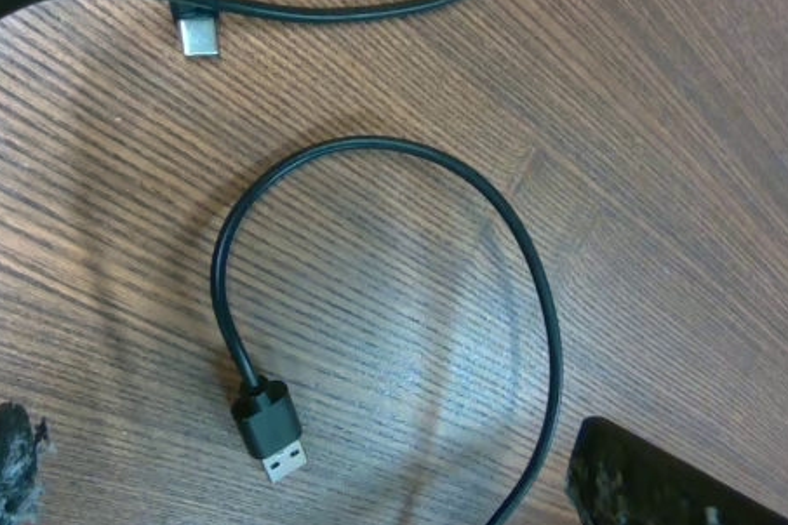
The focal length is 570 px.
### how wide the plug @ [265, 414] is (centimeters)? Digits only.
1.4

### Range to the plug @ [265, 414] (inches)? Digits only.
5.6

